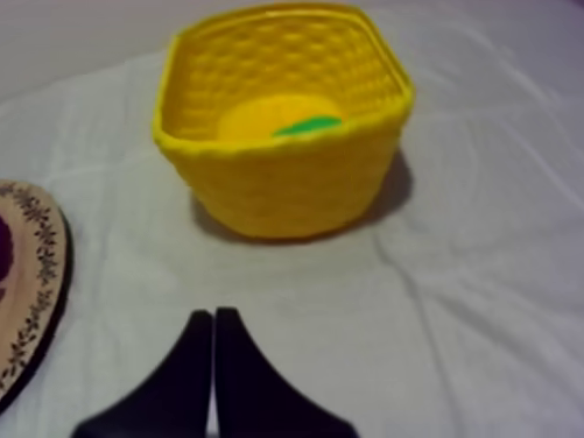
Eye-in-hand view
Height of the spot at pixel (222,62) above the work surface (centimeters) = 5.8
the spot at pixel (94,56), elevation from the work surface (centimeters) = 1.9
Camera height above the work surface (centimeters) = 27.2
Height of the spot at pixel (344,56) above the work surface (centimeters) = 5.4
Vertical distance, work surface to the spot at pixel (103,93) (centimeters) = 0.0
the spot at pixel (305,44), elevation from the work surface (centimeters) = 6.0
